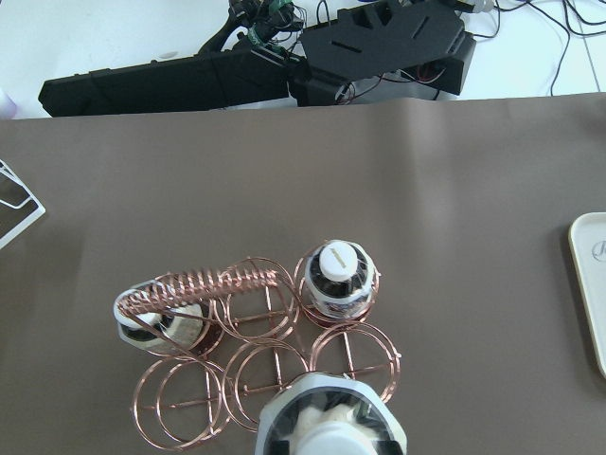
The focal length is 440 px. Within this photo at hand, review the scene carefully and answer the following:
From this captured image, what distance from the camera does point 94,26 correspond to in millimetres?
904

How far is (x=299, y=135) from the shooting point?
25.12 inches

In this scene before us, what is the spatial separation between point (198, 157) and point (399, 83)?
0.36 m

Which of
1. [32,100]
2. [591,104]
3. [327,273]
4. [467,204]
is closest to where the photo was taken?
[327,273]

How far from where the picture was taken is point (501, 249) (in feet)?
1.80

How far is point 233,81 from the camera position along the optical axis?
0.77 metres

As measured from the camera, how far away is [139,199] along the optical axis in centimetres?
62.1

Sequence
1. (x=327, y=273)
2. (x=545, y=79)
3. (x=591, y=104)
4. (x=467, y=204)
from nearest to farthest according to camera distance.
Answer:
(x=327, y=273) < (x=467, y=204) < (x=591, y=104) < (x=545, y=79)

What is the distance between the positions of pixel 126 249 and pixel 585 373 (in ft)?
1.90

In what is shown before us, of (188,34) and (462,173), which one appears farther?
(188,34)

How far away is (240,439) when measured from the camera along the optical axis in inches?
19.46

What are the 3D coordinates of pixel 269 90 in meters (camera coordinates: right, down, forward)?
(-0.061, -0.250, 0.788)

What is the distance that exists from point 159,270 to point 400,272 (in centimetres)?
31.0

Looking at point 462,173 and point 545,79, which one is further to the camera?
point 545,79

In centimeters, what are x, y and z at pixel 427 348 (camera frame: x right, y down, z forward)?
(14.4, 13.8, 51.3)

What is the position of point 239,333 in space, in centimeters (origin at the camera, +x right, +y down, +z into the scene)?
(-7.8, 12.6, 53.7)

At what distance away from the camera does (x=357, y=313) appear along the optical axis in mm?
479

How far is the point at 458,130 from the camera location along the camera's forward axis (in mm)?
617

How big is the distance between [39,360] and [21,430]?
0.08 m

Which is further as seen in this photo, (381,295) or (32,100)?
(32,100)

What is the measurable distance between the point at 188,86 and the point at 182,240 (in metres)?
0.33

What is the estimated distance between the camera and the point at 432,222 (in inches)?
22.44
